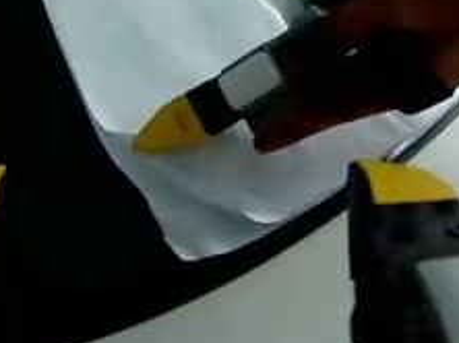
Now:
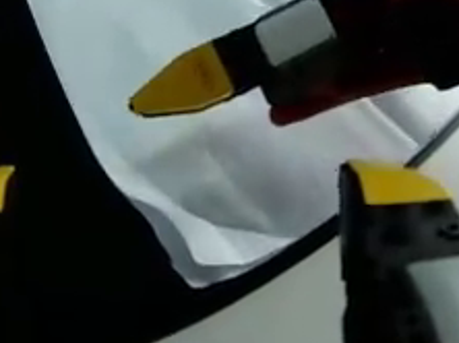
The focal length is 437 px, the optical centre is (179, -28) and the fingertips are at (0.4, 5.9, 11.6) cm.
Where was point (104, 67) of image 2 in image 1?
[113, 55]
